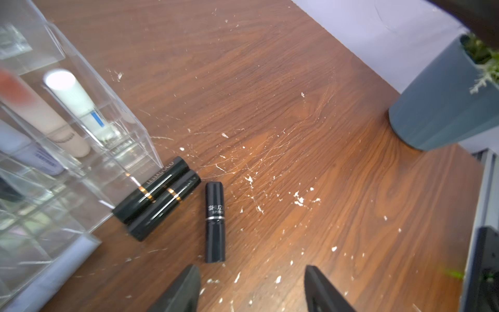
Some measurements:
required lateral move for the black lipstick at pixel (182, 187): Left
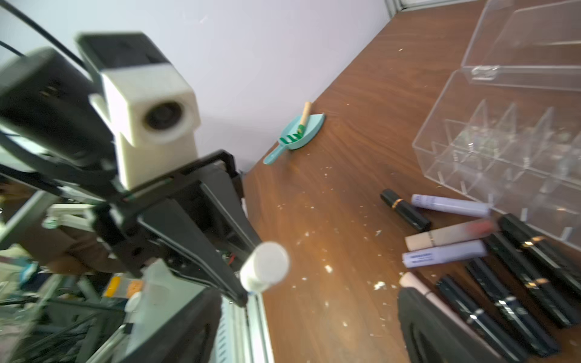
required lateral move for the white tube at pixel (436, 203): Right
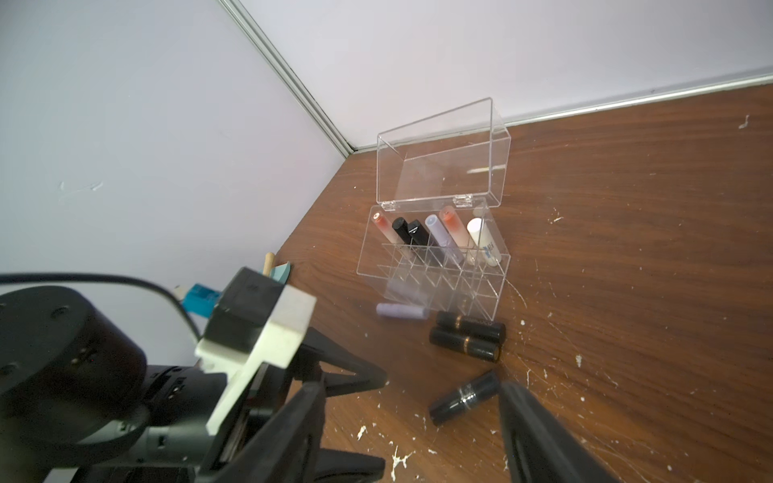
required lateral move for the lilac tube at pixel (436, 227): Right
